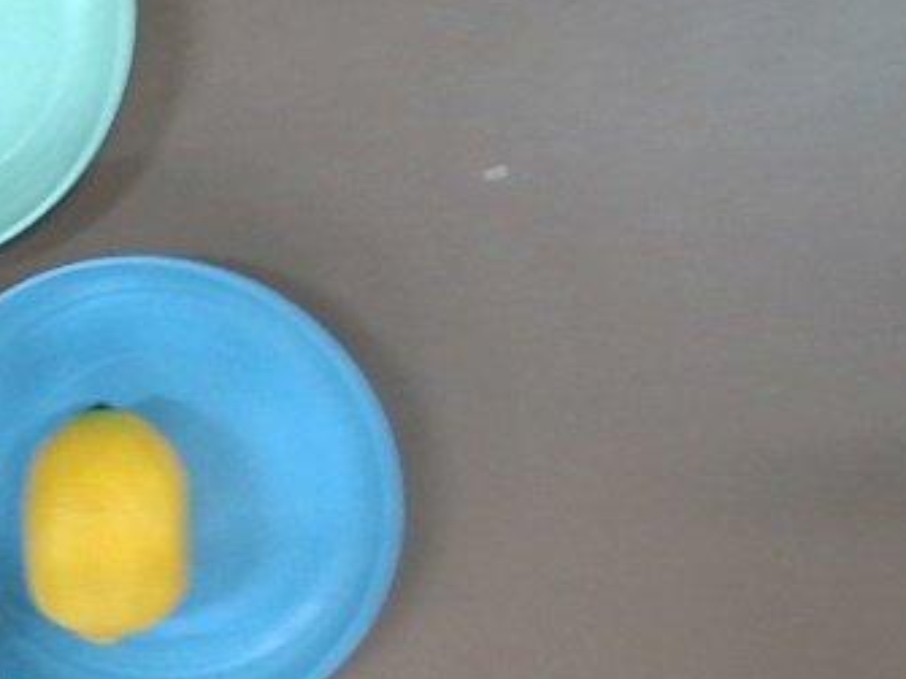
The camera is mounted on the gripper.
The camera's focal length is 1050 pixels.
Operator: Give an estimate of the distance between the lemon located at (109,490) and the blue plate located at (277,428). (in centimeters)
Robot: 7.4 cm
